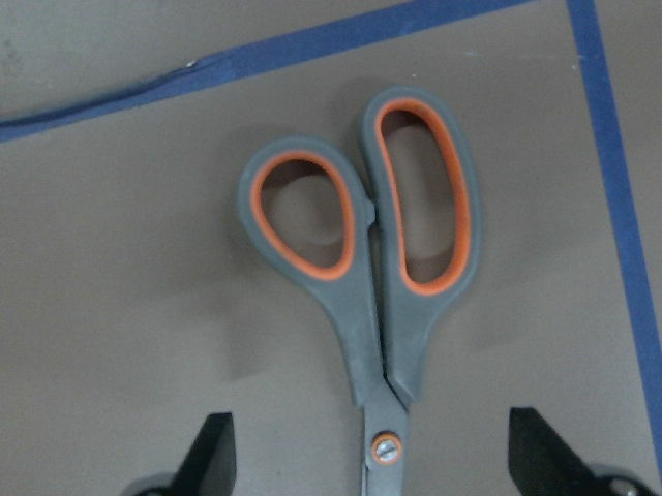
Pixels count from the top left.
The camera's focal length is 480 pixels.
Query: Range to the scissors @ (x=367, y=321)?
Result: 15.8 centimeters
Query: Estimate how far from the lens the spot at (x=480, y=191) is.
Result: 16.8 centimeters
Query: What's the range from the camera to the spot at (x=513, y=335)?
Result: 17.4 centimeters
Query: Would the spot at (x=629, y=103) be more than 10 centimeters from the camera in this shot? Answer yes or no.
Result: Yes
